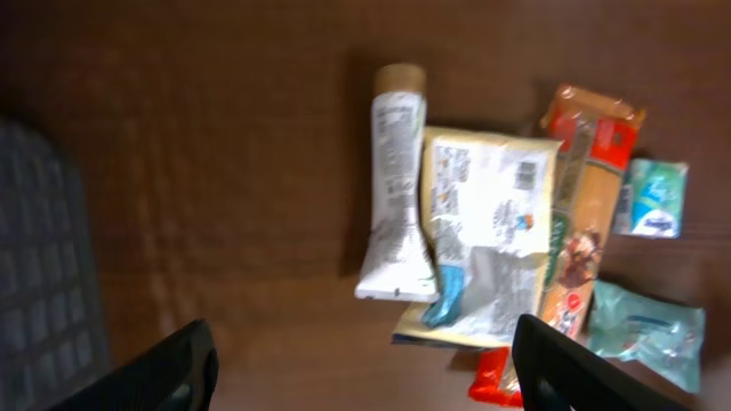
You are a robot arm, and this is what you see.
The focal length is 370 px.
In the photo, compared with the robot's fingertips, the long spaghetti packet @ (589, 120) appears higher.
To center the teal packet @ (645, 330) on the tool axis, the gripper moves 266 millimetres right and 187 millimetres down.
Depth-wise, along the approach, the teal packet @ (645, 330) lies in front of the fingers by 192 millimetres.
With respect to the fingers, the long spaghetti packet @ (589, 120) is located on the right.
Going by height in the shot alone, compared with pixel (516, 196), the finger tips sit lower.
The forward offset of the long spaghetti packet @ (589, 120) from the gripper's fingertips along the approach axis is 282 millimetres.
